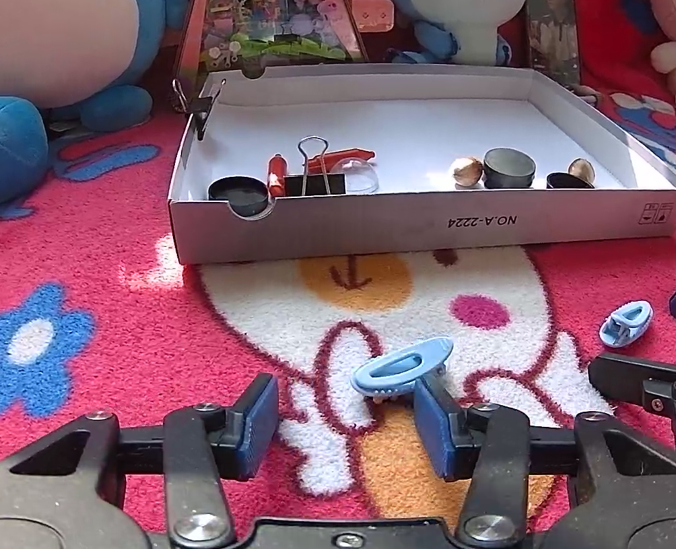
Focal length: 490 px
depth of the spot at pixel column 59, row 63
(in centimeters)
=> About 31.2 cm from the camera.
I want to know how far the spot at pixel column 640, row 201 is from the camera. (in centimeters)
=> 24.4 cm.
Give me the range from the camera to the spot at pixel column 344, row 9. (in centimeters)
=> About 37.4 cm from the camera.
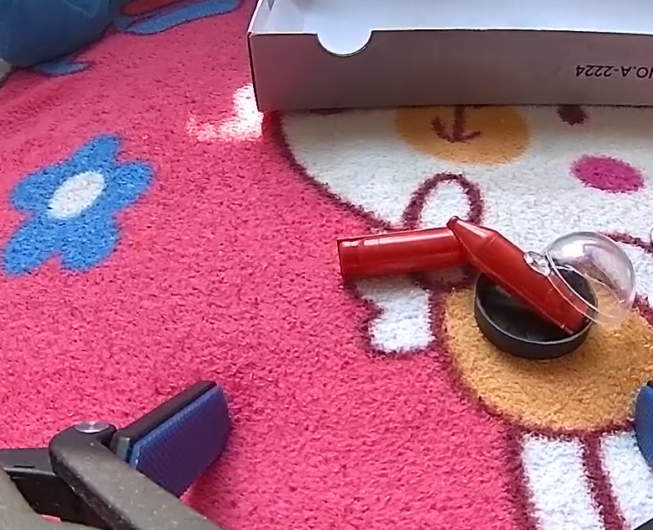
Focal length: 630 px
depth of the spot at pixel column 214, row 75
(in centimeters)
=> About 28.8 cm from the camera.
I want to know how far the spot at pixel column 309, row 113 is from the camera. (in centimeters)
=> 25.5 cm.
Give me the range from the camera to the spot at pixel column 79, row 348. (in centimeters)
=> About 17.8 cm from the camera.
